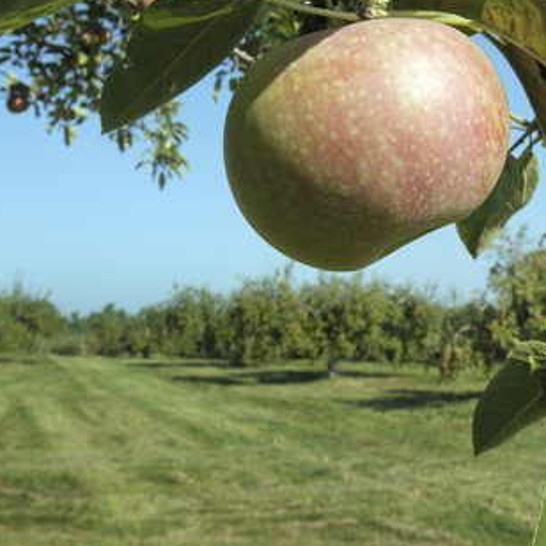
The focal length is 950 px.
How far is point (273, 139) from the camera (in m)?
0.241
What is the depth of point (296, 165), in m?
0.240
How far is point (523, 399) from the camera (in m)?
0.345
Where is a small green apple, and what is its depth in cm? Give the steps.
Location: (366, 139)
Edge pixels: (231, 188), (500, 85)
Size in the image = √((500 − 231)² + (188 − 85)²) = 288 px
True size ≈ 7.4 cm
Depth = focal length × true size / size in the image = 950 × 7.4 / 288 = 24.4 cm
